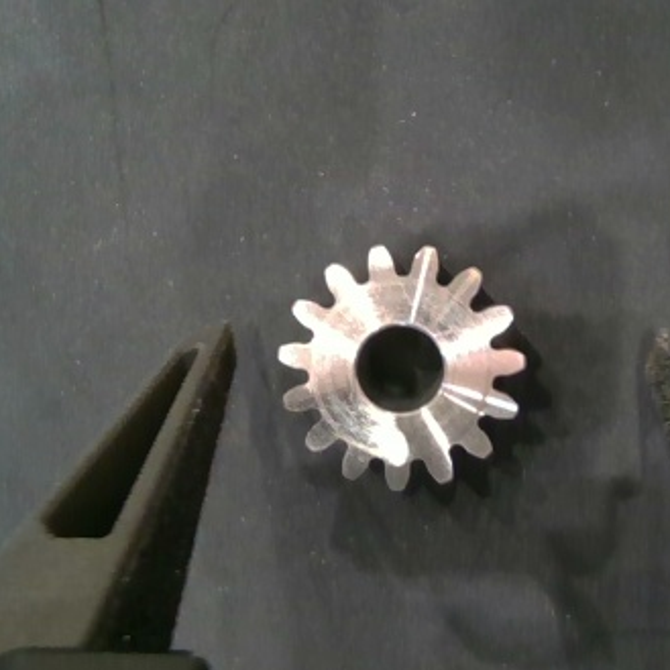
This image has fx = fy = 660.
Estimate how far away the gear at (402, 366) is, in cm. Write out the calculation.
Physical size: about 4.0 cm
Endpoints: (402, 275), (402, 489)
Size in pixels = 489 - 275 = 214 px
Distance from the camera = focal length * physical size / size in pixels = 660 * 4.0 / 214 = 12.3 cm
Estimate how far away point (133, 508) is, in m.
0.081
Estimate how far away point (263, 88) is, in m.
0.132
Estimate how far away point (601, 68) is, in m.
0.128
